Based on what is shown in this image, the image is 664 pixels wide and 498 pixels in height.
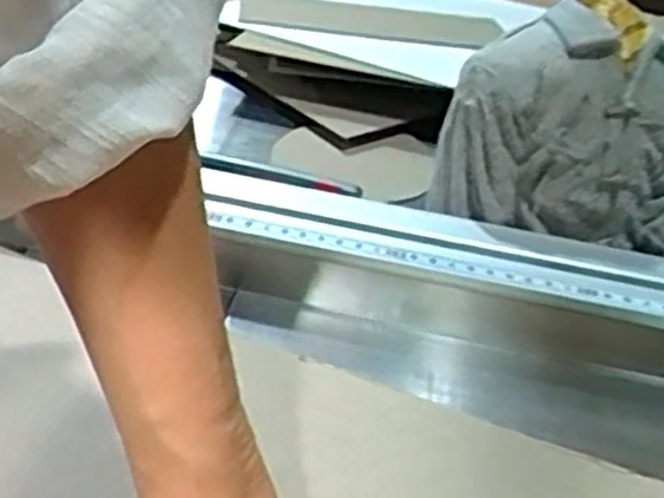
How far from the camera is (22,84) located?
0.235 metres

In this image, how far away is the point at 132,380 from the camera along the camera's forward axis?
0.289 metres

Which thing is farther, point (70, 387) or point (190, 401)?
point (70, 387)

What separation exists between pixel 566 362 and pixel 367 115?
29.0 cm

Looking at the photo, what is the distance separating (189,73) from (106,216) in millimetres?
49

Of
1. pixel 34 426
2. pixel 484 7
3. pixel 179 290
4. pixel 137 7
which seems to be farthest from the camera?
pixel 484 7

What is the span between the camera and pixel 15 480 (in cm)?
36.7

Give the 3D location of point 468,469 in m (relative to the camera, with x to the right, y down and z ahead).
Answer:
(0.062, 0.099, 0.420)

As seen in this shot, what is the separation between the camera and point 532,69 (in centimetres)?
54.0

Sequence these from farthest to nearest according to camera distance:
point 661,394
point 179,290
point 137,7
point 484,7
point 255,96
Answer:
point 484,7 → point 255,96 → point 661,394 → point 179,290 → point 137,7

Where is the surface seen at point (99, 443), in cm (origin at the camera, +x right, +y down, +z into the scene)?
(-10.1, 8.4, 39.1)

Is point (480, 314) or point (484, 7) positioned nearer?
point (480, 314)

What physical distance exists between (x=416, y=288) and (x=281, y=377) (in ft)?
0.329

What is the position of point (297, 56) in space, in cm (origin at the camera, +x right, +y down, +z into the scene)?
(-2.8, -15.4, 73.7)

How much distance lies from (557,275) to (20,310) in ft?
0.935

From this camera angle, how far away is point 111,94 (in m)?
0.243

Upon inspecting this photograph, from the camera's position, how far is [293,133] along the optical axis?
69.9 cm

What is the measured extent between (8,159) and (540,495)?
28.3 centimetres

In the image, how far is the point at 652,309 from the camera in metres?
0.505

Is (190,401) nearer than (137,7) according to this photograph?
No

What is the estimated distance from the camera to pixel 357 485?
1.296 ft

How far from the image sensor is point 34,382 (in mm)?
417

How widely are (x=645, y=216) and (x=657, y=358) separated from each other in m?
0.126
